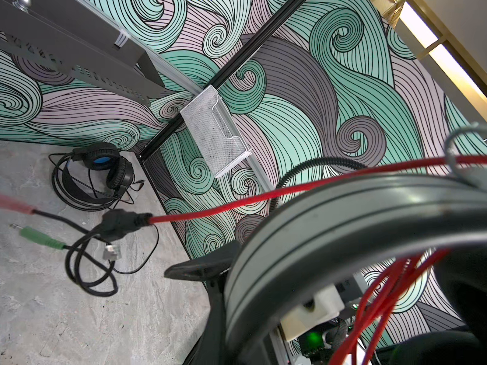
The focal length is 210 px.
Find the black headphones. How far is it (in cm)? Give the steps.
Pixel: (101, 157)
Opposite edges: (86, 147), (99, 210)
Size in the image = sqrt((99 - 86)^2 + (210 - 147)^2) = 64 px
True size: about 18.4 cm
Distance from the camera = focal length * true size / size in the image = 210 * 18.4 / 64 = 60.4 cm
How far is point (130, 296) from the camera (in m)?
0.566
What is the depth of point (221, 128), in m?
0.714
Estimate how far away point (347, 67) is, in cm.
63.8
